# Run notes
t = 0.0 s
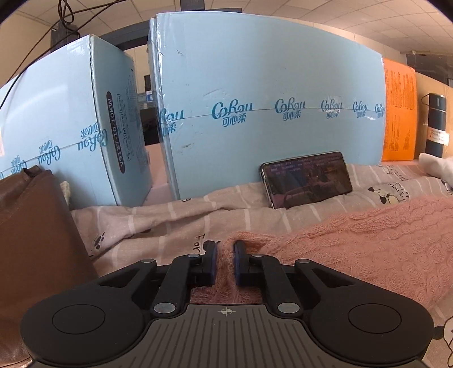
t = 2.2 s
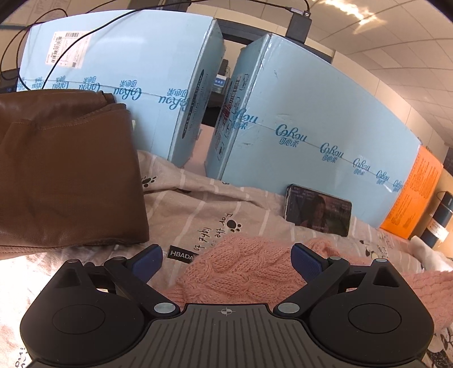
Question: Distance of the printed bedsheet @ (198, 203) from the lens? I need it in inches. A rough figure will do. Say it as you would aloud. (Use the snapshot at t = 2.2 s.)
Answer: Ten inches

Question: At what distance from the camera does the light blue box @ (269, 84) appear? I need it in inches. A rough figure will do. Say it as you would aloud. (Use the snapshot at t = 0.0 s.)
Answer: Ten inches

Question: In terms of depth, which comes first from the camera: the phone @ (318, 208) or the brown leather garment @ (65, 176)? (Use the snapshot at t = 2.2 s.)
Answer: The brown leather garment

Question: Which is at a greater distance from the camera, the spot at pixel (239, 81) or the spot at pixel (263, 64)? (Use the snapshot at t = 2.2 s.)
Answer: The spot at pixel (239, 81)

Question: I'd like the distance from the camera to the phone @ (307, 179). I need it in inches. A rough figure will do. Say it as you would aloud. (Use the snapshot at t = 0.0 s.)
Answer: Twelve inches

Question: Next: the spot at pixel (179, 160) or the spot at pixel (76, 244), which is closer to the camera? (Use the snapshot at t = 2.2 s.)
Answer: The spot at pixel (76, 244)

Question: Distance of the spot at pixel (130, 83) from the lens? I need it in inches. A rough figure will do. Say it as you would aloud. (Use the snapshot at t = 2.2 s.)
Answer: Eleven inches

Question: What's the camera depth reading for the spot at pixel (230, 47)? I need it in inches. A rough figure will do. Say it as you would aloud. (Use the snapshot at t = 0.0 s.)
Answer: Eight inches

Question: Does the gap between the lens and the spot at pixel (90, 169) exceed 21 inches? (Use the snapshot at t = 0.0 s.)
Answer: No

